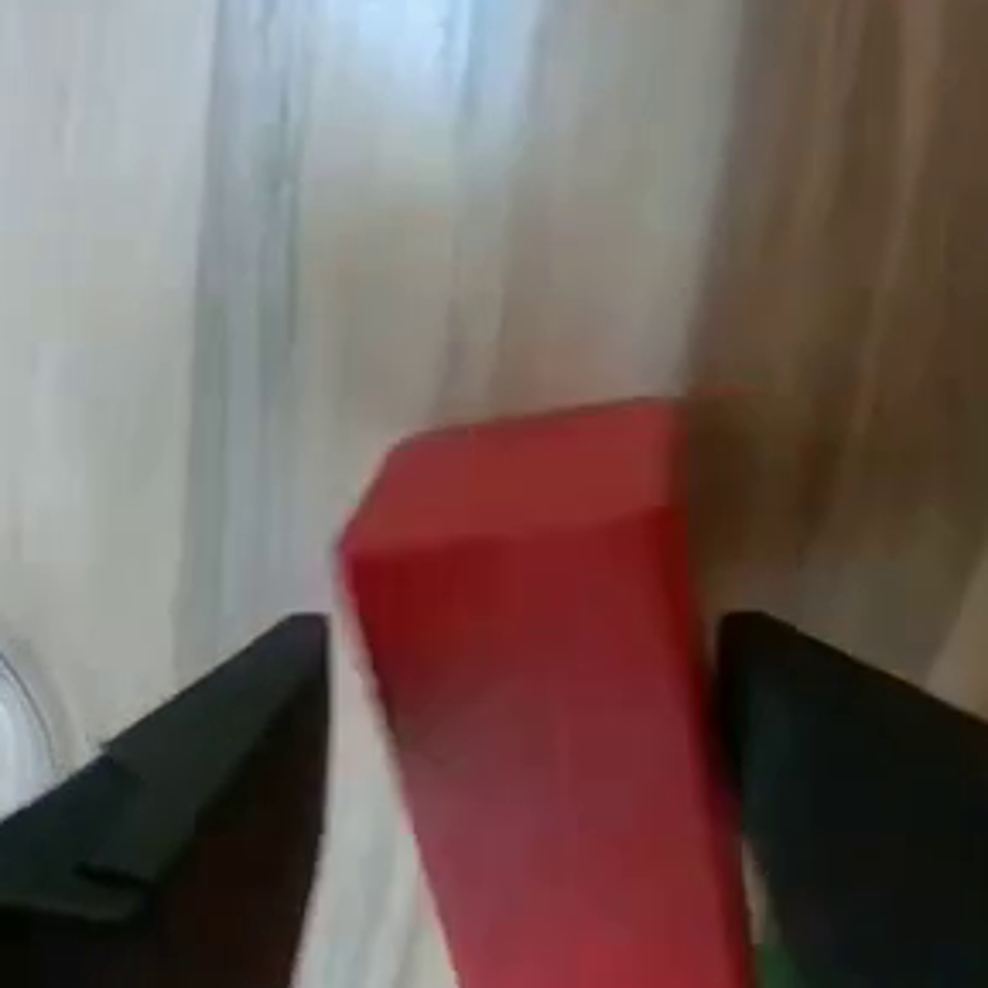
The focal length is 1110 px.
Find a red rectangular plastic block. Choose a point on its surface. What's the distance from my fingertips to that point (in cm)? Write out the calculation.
Where the fingertips would meet: at (527, 668), depth: about 11.0 cm
Red rectangular plastic block: at (517, 555), depth: about 8.8 cm
Ahead = object depth - fingertip depth = 8.8 - 11.0 = -2.2 cm
Right of the fingertips: about -0.3 cm
Down from the fingertips: about -1.3 cm
Straight-line distance = sqrt(ahead^2 + right^2 + down^2) = sqrt((-2.2)^2 + (-0.3)^2 + (-1.3)^2) = 2.6 cm
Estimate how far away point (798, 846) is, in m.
0.085
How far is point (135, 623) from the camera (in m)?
0.134
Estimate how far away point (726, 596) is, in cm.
12.0
